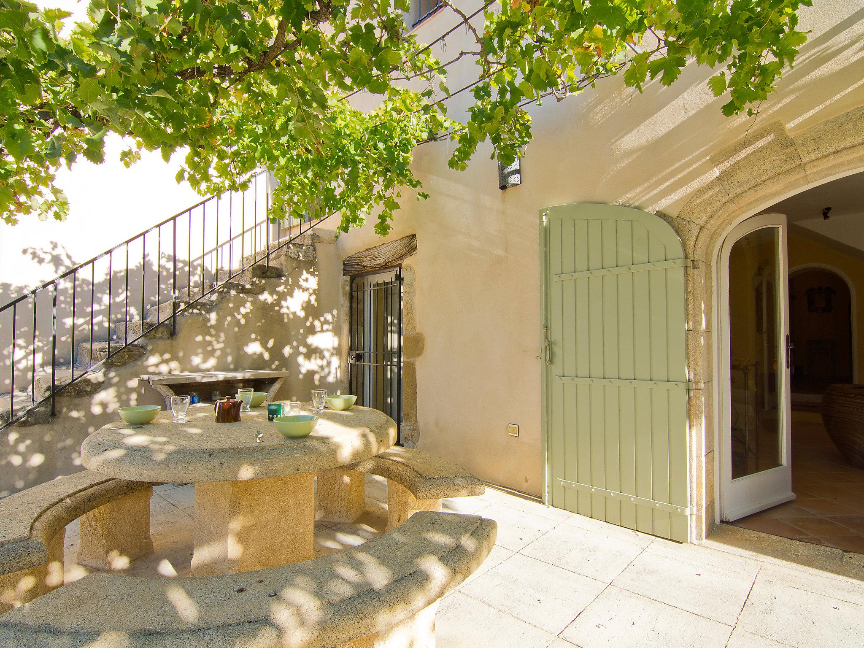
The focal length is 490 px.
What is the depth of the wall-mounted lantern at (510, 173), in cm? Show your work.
Edge pixels: (501, 162), (501, 189)
Physical size ≈ 21.6 cm
Size in pixels = 189 − 162 = 27 px
Distance from the camera = focal length × physical size ÷ size in pixels = 490 × 21.6 ÷ 27 = 392.0 cm
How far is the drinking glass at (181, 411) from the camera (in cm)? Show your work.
Edge pixels: (180, 395), (180, 423)
Physical size ≈ 14.1 cm
Size in pixels = 423 − 395 = 28 px
Distance from the camera = focal length × physical size ÷ size in pixels = 490 × 14.1 ÷ 28 = 246.8 cm
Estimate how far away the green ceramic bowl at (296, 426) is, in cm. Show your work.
Edge pixels: (273, 422), (318, 419)
Physical size ≈ 19.4 cm
Size in pixels = √((318 − 273)² + (422 − 419)²) = 45 px
Distance from the camera = focal length × physical size ÷ size in pixels = 490 × 19.4 ÷ 45 = 211.2 cm
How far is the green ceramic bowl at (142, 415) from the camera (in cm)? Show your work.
Edge pixels: (118, 411), (160, 410)
Physical size ≈ 20.6 cm
Size in pixels = √((160 − 118)² + (411 − 410)²) = 42 px
Distance from the camera = focal length × physical size ÷ size in pixels = 490 × 20.6 ÷ 42 = 240.3 cm
